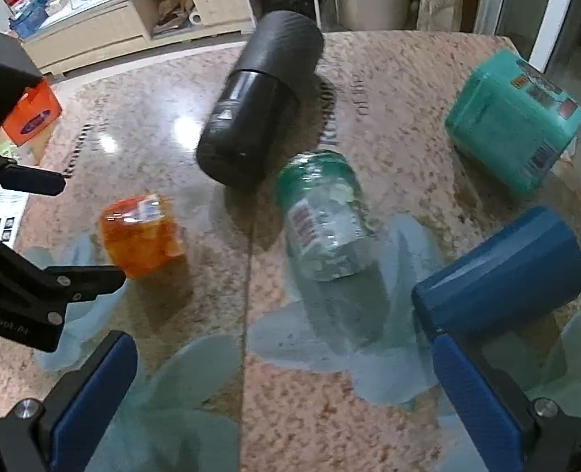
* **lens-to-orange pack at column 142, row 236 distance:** 25.4 cm
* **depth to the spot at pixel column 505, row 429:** 6.5 cm
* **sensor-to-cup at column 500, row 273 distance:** 19.3 cm
